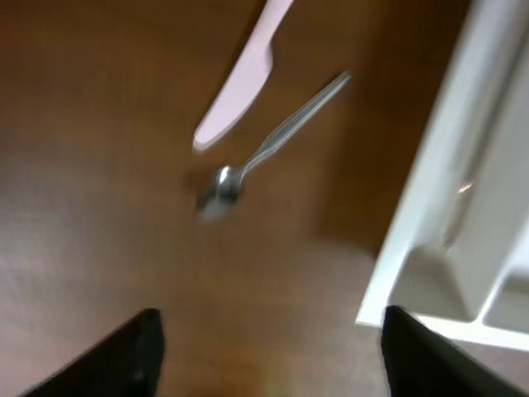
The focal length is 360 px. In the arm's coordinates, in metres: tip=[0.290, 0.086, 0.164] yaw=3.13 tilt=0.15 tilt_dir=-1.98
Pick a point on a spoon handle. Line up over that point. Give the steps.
Spoon handle: pixel (280, 136)
Going straight down, the gripper lands at: (260, 170)
Error right in the image ≈ 0.014 m
Error up in the image ≈ 0.025 m
Image right, in the arm's axes = (cos(yaw), sin(yaw)) = (cos(3.13), sin(3.13)) = (-1.000, 0.012)
Image up, in the arm's axes = (-sin(yaw), cos(yaw)) = (-0.012, -1.000)
Move = error right * image right + error up * image up = 0.014 * (-1.000, 0.012) + 0.025 * (-0.012, -1.000) = (-0.014, -0.025) m
New position = tip + move = (0.290, 0.086) + (-0.014, -0.025) = (0.276, 0.061) m
Length of the move = sqrt((-0.014)^2 + (-0.025)^2) = 0.029 m
Already lined up (within 0.02 m)? 0.029 >= 0.02, so no
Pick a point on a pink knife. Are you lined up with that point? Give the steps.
Pink knife: pixel (246, 81)
Going straight down, the gripper lands at: (260, 170)
Error right in the image ≈ -0.010 m
Error up in the image ≈ 0.063 m
Image right, in the arm's axes = (cos(yaw), sin(yaw)) = (cos(3.13), sin(3.13)) = (-1.000, 0.012)
Image up, in the arm's axes = (-sin(yaw), cos(yaw)) = (-0.012, -1.000)
Move = error right * image right + error up * image up = -0.010 * (-1.000, 0.012) + 0.063 * (-0.012, -1.000) = (0.009, -0.063) m
New position = tip + move = (0.290, 0.086) + (0.009, -0.063) = (0.299, 0.023) m
Length of the move = sqrt(0.009^2 + (-0.063)^2) = 0.064 m
Lined up (within 0.02 m)? 0.064 >= 0.02, so no
